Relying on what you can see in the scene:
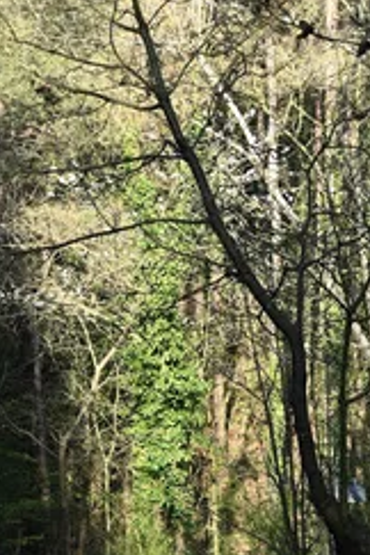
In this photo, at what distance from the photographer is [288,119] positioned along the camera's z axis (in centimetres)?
2078

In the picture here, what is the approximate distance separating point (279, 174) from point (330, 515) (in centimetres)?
741

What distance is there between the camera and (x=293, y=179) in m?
20.7

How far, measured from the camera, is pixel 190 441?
28467 millimetres

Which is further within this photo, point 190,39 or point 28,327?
point 28,327

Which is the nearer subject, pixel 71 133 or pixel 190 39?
pixel 190 39

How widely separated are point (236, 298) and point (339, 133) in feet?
18.7

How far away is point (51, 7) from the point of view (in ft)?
66.2

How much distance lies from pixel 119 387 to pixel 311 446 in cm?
1569

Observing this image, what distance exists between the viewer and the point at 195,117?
68.4 ft

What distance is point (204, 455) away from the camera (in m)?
29.1

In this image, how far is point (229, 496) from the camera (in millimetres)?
28167

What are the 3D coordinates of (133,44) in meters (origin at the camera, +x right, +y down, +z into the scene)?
(-0.57, -2.55, 19.33)

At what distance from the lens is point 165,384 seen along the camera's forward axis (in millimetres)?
28055

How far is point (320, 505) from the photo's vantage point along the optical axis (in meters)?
13.3

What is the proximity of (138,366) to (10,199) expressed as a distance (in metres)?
3.39

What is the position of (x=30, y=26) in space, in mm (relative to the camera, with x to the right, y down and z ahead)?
(-1973, -3207, 22510)

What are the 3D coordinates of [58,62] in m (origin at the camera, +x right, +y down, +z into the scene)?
(-1.90, -3.22, 26.38)

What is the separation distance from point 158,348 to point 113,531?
3.49m

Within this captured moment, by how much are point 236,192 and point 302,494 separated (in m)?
4.19
